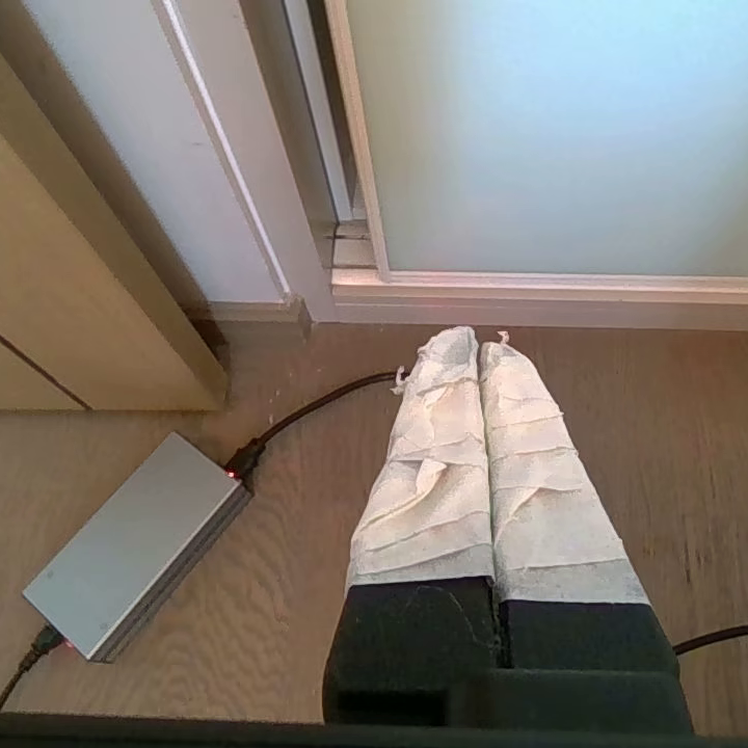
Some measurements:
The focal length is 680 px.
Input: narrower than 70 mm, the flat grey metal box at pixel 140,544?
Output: no
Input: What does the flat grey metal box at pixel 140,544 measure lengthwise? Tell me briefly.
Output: Roughly 215 mm at its longest.
